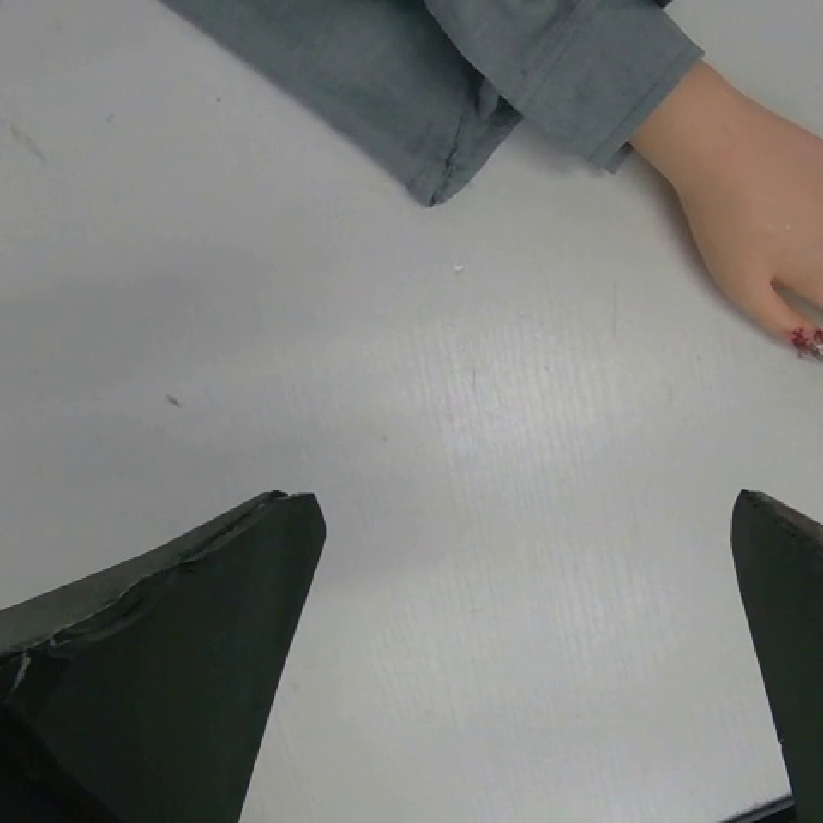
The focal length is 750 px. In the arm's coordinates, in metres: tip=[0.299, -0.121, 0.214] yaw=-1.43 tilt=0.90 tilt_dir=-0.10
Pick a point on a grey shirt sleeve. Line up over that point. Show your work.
Grey shirt sleeve: pixel (424, 76)
Where the gripper would land: (396, 454)
Offset right in the picture ≈ 0.012 m
Offset up in the picture ≈ 0.167 m
Picture right, in the arm's axes = (cos(yaw), sin(yaw)) = (cos(-1.43), sin(-1.43)) = (0.140, -0.990)
Picture up, in the arm's axes = (-sin(yaw), cos(yaw)) = (0.990, 0.140)
Move = offset right · picture right + offset up · picture up = 0.012 · (0.140, -0.990) + 0.167 · (0.990, 0.140) = (0.167, 0.012) m
New position = tip + move = (0.299, -0.121) + (0.167, 0.012) = (0.466, -0.109) m
Distance to move = √(0.167² + 0.012²) = 0.167 m
Already lined up (within 0.02 m)? 0.167 ≥ 0.02, so no
